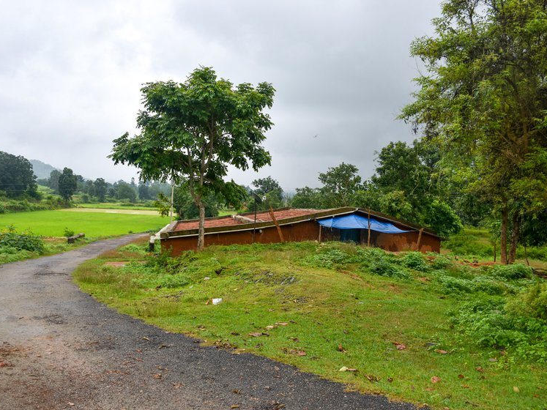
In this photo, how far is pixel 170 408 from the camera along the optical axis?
509 cm

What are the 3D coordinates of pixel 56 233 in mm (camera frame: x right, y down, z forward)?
(-26650, 3462, 47410)

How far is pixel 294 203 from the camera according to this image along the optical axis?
6172cm

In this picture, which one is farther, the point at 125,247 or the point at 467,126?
the point at 125,247

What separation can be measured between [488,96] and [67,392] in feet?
35.8

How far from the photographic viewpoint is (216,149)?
20901 millimetres

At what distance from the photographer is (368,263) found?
53.1 ft

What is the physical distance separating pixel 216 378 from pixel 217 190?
639 inches

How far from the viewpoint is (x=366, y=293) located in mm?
11734

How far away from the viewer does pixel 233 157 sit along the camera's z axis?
2099 cm

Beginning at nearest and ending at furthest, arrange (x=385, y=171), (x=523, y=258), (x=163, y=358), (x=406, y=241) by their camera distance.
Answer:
(x=163, y=358)
(x=406, y=241)
(x=523, y=258)
(x=385, y=171)

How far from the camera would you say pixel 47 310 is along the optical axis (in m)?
10.4

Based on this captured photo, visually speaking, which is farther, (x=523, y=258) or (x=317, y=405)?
(x=523, y=258)

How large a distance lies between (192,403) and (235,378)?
0.97 metres

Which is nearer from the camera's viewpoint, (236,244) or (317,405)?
(317,405)

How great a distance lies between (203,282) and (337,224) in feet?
38.7

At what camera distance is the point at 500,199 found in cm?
2166

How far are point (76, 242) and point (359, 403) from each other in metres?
40.4

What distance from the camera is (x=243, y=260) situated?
17.1m

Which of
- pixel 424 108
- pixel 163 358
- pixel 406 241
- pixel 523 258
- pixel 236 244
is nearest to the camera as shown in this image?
pixel 163 358

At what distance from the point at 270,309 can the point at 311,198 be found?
154 ft

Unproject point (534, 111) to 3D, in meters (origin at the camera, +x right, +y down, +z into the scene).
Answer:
(6.92, -2.48, 10.55)

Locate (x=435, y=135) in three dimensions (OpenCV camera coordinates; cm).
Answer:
(504, -218, 1232)
